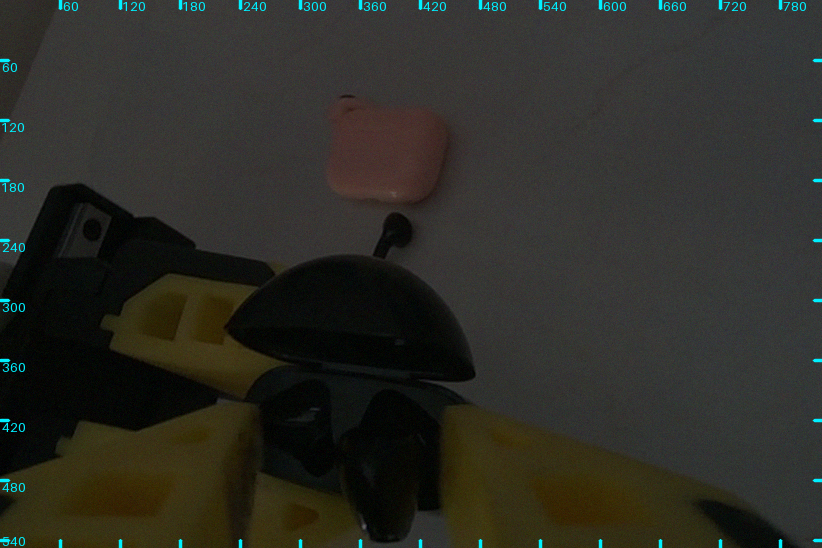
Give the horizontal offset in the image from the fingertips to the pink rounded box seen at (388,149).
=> 1.7 centimetres right.
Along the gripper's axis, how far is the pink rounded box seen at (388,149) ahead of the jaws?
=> Around 19.0 centimetres.
